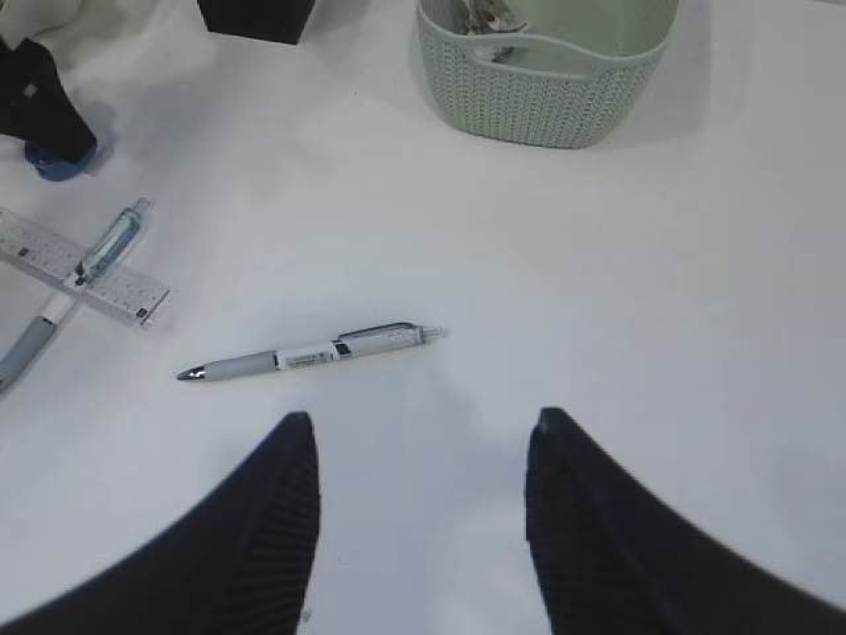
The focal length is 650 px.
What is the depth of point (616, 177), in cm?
43.0
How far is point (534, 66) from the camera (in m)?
0.385
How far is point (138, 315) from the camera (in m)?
0.378
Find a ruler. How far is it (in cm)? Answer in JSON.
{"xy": [127, 296], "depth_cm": 38.9}
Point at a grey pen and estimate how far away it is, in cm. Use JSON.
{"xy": [398, 336], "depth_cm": 36.8}
